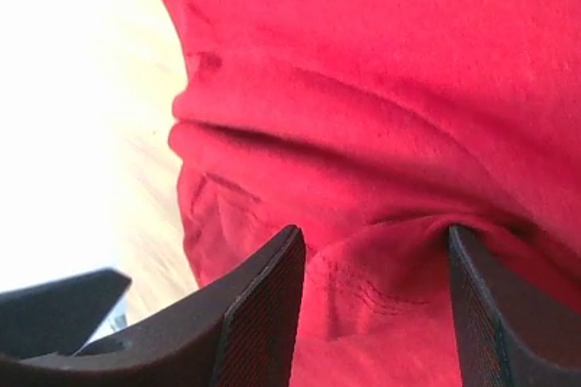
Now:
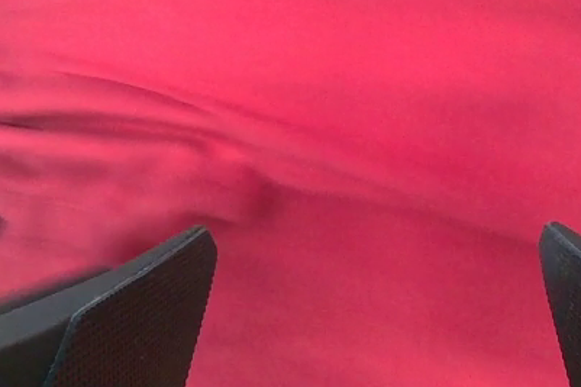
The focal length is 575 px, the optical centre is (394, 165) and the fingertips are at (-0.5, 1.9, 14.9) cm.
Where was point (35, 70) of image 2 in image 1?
[247, 54]
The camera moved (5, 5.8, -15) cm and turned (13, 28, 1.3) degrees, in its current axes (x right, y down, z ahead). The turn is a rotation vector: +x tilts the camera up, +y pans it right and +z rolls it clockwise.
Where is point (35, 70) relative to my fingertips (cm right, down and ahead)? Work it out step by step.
Match in image 1: (247, 54)
Lens distortion: small
Without the rotation = (247, 54) rotated by (-13, -28, -1.3) degrees = (-125, 183)
Disparity in x = -125 - 35 = -160 px
Pixels from centre = -125 - 394 = -519 px
Depth = (focal length * move right - pixels from centre * move ahead) / disparity = (575 * 5 - (-519) * (-15)) / (-160) = (2875 - 7785) / (-160) = -4910 / (-160) = 30.7 cm
Right of the camera ≈ -19.4 cm
Down from the camera ≈ -5.1 cm
From the fingertips = (right, down, depth) - fingertips = (-19.4, -5.1, 30.7) - (-0.5, 1.9, 14.9) = (-18.9, -7.0, 15.8) cm
If I closed now, would that point be between the fingertips? no
